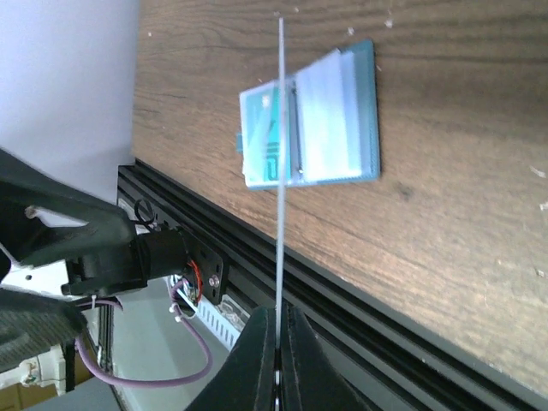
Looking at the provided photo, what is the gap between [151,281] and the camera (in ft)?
1.939

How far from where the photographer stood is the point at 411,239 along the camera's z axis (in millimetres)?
238

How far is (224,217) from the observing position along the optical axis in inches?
16.28

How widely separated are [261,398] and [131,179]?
2.094ft

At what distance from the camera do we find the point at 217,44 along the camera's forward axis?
0.395 meters

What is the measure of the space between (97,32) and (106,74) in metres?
0.068

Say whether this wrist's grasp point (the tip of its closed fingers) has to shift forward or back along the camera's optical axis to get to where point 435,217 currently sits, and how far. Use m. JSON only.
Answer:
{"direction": "forward", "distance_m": 0.130}

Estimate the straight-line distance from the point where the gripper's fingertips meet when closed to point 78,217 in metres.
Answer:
0.094

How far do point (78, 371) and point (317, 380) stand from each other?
4.832 feet

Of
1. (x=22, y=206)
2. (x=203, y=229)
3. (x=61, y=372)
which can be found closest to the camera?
(x=22, y=206)

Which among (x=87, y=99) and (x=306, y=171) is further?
(x=87, y=99)

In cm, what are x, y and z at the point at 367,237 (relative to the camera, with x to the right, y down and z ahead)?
(7.6, 2.5, 26.4)

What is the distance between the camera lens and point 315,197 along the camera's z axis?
30.1 centimetres

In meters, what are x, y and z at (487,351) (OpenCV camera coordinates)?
(0.135, 0.092, 0.207)

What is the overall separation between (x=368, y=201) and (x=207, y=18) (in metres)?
0.310

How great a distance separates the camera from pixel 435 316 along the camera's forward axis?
0.230m

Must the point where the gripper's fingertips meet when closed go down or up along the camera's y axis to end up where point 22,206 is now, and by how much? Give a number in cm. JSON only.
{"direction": "up", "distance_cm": 3.4}

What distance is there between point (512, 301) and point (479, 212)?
0.055 metres

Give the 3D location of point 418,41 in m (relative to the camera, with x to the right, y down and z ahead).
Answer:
(0.099, -0.111, 0.224)

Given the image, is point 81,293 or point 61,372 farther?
point 61,372

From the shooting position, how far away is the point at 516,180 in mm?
189

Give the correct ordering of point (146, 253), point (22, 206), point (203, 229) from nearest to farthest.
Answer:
point (22, 206) < point (146, 253) < point (203, 229)

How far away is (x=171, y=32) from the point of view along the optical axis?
0.476 metres

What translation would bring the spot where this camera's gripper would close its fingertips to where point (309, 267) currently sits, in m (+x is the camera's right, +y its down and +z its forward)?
(0.033, 0.024, 0.219)

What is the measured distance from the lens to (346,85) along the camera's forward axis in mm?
252

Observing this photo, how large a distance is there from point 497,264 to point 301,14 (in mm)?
254

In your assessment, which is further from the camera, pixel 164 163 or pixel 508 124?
pixel 164 163
